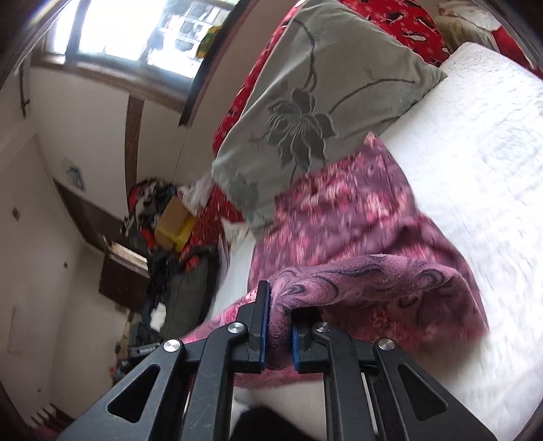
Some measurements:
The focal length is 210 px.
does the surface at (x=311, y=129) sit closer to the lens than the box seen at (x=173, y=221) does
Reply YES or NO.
YES
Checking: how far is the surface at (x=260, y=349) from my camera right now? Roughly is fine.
7 cm
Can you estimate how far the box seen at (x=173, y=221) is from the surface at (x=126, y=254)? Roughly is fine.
236 cm
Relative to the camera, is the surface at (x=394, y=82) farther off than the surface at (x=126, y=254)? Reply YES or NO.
NO
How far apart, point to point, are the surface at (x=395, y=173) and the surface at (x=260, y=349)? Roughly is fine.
28 cm
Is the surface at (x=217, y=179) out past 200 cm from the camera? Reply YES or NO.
NO
